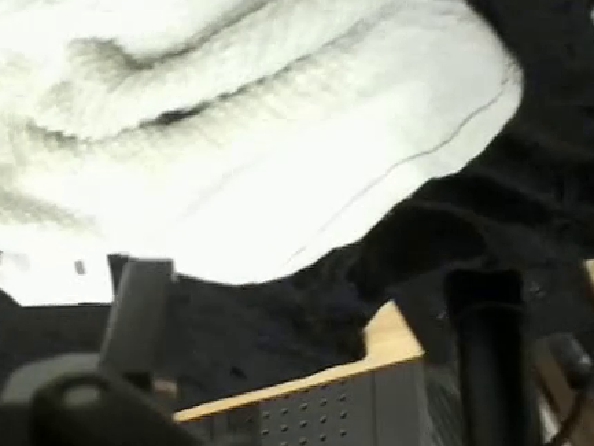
Prompt: When you look at this picture and think about how far things are from the camera, which would you say is nearer, point 410,3 or point 91,298?
Response: point 410,3

Prompt: Estimate the true distance between point 298,341 and point 91,298. Use mm. Roughly is fine.
Response: 91 mm

Prompt: Estimate the distance that separates point 439,114 and point 66,345. Use mm. Roughly is fine.
Response: 218 mm

